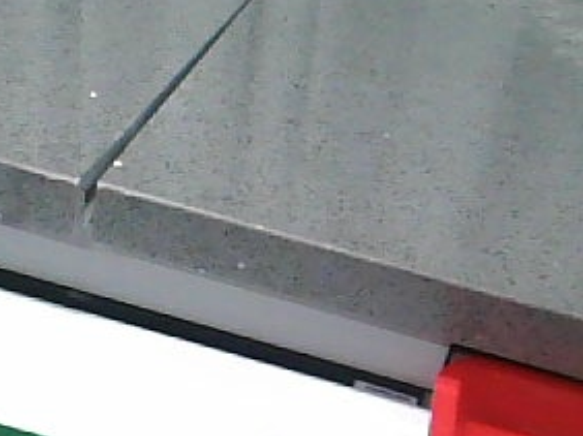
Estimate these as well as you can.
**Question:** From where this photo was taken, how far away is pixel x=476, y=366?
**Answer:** Around 0.581 m.

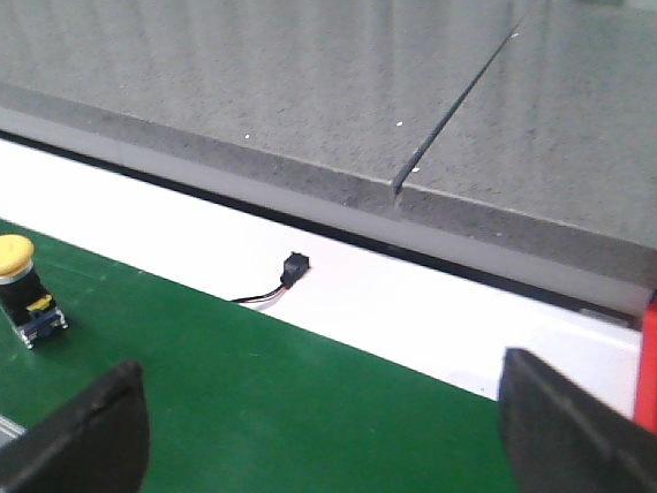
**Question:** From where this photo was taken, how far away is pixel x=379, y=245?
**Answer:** Around 0.580 m.

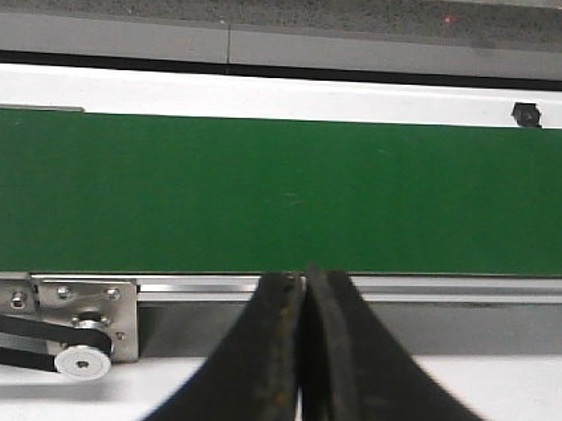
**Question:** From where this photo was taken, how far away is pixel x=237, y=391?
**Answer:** Around 0.079 m.

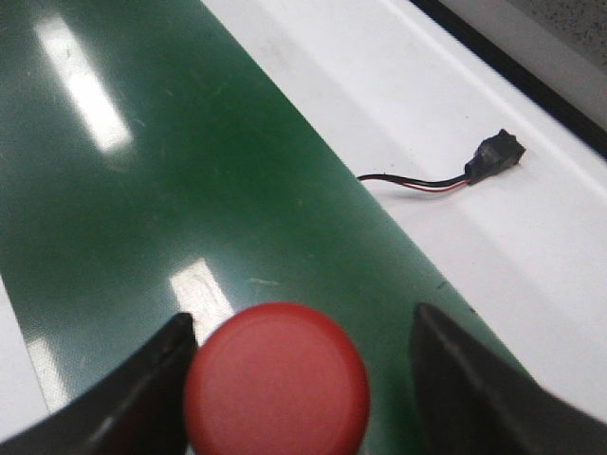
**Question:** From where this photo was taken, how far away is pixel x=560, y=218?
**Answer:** Around 0.283 m.

